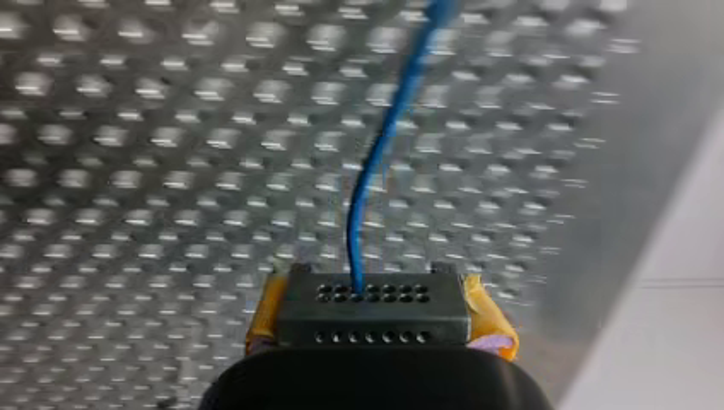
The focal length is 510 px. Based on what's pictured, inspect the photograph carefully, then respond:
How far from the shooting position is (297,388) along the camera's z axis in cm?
7.5

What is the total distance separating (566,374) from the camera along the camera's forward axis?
31.5 centimetres

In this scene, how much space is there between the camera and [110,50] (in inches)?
6.66

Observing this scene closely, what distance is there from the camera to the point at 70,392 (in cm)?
29.9

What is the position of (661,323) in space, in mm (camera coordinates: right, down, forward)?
(168, 59, 292)

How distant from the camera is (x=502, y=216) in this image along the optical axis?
0.746 feet

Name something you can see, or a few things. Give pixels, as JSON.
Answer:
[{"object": "blue cable", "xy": [385, 146]}]

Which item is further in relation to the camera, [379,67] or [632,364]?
[632,364]

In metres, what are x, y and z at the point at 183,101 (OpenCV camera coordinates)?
(-0.064, -0.042, 0.183)

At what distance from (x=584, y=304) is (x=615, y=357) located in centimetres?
6.1

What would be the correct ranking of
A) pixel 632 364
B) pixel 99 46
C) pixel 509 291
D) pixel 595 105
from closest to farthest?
pixel 99 46
pixel 595 105
pixel 509 291
pixel 632 364

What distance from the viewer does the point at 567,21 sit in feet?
0.565

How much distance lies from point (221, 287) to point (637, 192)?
19.4 cm

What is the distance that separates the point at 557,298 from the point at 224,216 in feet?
0.564

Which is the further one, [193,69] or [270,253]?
[270,253]

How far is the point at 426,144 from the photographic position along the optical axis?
7.88 inches

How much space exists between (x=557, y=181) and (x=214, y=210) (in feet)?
0.475

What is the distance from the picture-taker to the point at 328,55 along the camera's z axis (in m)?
0.175
